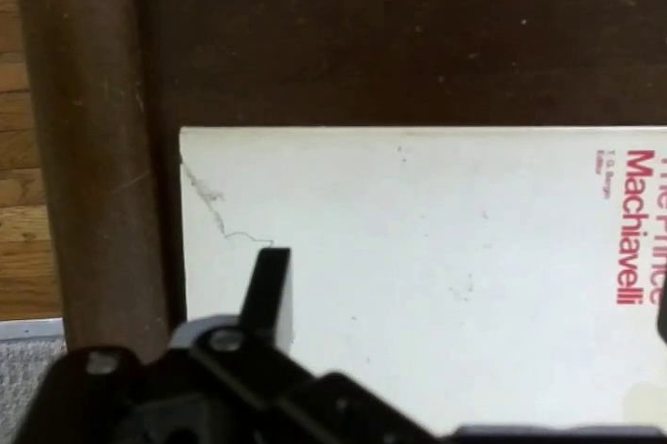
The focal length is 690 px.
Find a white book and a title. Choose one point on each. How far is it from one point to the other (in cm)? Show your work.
White book: at (483, 240), depth ≈ 25.9 cm
Title: at (654, 222), depth ≈ 25.5 cm
Offset in the image plane ≈ 6.3 cm
Depth offset = 25.9 − 25.5 = 0.4 cm
Distance = √(offset in the image plane² + depth offset²) = √(6.3² + 0.4²) = 6.3 cm
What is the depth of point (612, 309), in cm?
26.2
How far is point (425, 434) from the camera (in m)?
0.087
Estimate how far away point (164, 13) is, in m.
0.250
